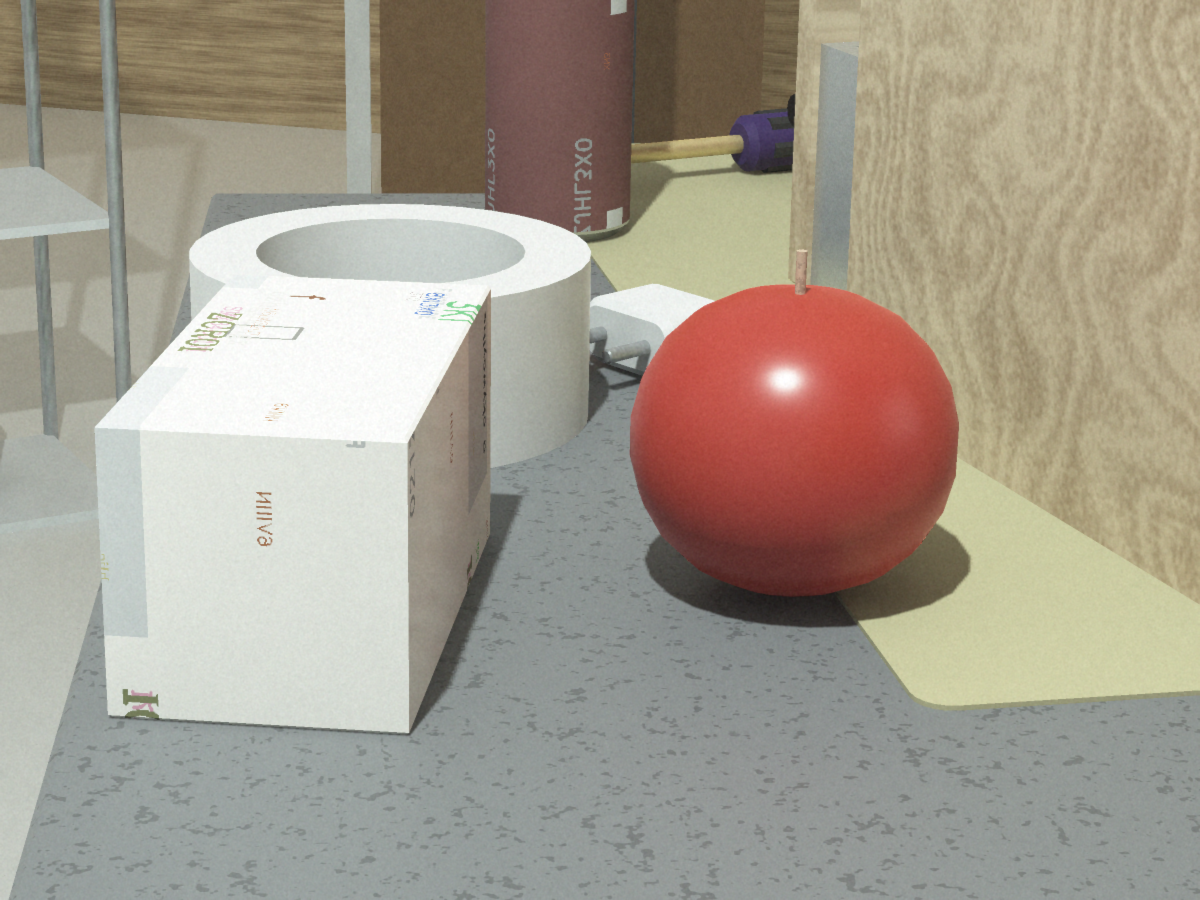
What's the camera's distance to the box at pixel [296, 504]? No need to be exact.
0.53 m
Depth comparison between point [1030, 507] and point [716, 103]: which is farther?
point [716, 103]
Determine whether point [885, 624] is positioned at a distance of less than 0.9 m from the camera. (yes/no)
yes
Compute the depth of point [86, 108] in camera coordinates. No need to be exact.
4.62 m
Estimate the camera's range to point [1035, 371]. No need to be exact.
0.68 m
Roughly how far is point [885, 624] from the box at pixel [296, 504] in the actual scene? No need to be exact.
0.15 m
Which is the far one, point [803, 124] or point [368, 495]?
point [803, 124]
